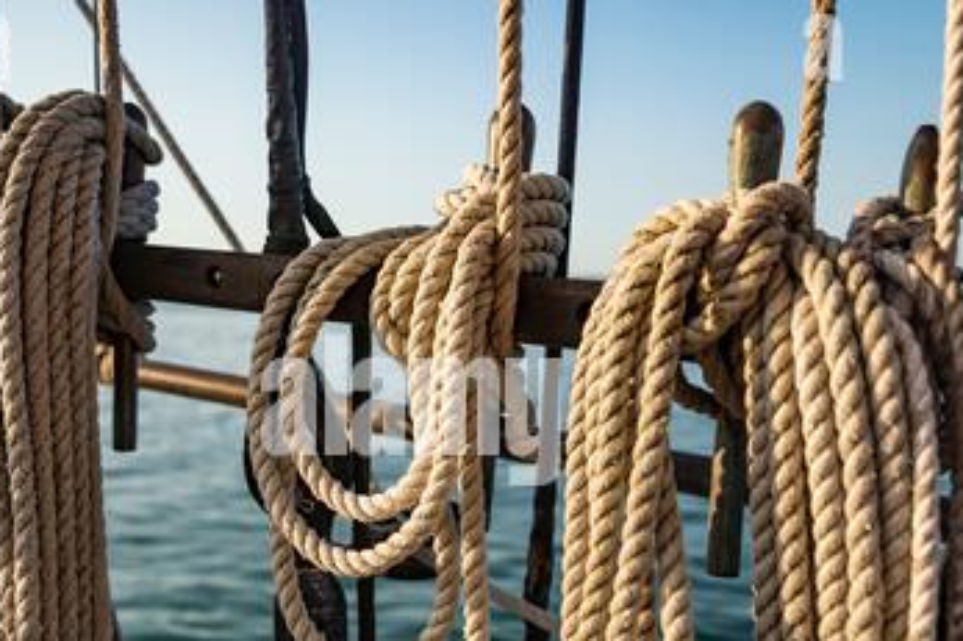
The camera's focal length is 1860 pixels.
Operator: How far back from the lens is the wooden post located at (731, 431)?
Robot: about 1.67 metres
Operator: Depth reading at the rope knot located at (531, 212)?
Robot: about 1.72 metres
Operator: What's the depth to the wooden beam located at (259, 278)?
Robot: about 1.88 metres
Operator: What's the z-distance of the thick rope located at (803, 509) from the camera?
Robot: about 1.57 metres
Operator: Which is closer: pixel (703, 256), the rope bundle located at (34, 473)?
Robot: pixel (703, 256)
